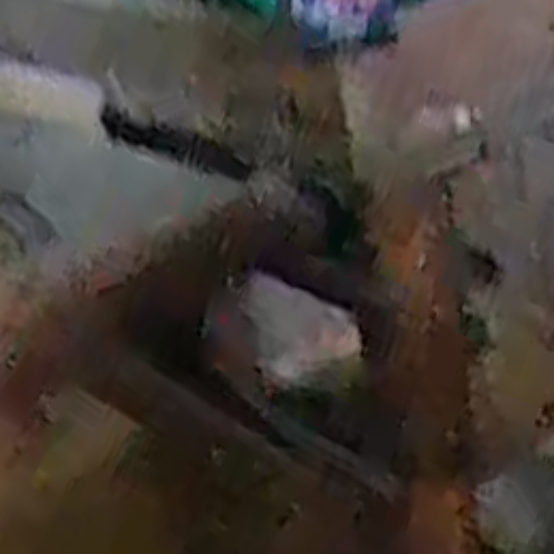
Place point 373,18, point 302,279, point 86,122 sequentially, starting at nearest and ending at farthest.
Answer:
point 373,18, point 86,122, point 302,279

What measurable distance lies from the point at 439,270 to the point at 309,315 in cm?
14.4

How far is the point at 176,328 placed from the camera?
114.5 cm

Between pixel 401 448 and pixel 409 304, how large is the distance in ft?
0.722

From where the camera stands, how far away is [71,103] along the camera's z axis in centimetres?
95.2

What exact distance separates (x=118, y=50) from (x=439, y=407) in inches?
15.52

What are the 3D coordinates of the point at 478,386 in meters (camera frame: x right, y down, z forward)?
(0.163, 0.089, 1.087)

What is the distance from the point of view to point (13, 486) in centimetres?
127.8

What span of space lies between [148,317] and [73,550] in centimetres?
32.2

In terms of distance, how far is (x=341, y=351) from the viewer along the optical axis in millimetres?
1116

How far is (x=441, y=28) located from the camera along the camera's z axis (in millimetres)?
964

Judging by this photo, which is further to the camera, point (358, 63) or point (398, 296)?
point (398, 296)

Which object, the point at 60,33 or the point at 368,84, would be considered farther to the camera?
the point at 60,33

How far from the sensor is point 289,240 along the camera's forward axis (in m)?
0.999

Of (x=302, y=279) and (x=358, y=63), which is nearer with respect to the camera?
(x=358, y=63)

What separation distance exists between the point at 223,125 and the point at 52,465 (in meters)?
0.391

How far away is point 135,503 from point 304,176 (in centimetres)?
46.0

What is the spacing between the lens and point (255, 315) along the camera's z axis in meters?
1.111

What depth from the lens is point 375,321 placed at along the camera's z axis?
3.506ft

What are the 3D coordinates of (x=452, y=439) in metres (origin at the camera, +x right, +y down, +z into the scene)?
(0.152, 0.141, 1.160)

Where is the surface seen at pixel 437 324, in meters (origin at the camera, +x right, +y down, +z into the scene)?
(0.124, 0.036, 1.036)

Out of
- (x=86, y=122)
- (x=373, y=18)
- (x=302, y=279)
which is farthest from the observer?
(x=302, y=279)

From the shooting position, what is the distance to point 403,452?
3.972 feet
